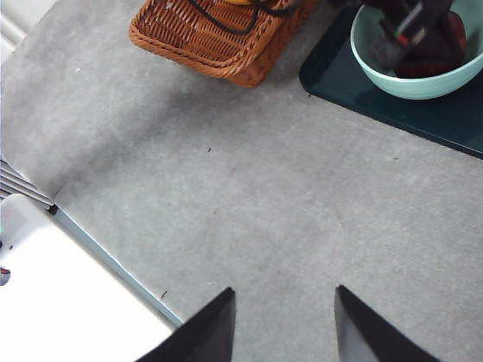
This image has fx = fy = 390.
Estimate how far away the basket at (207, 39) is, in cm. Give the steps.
Real size ≈ 17.4 cm
Opposite edges: (134, 43), (287, 43)
Size in the image = 287 - 134 = 153 px
Distance = focal length · real size / size in the image = 390 · 17.4 / 153 = 44.4 cm
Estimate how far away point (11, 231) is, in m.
0.484
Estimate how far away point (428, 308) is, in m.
0.291
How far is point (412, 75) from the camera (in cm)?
33.6
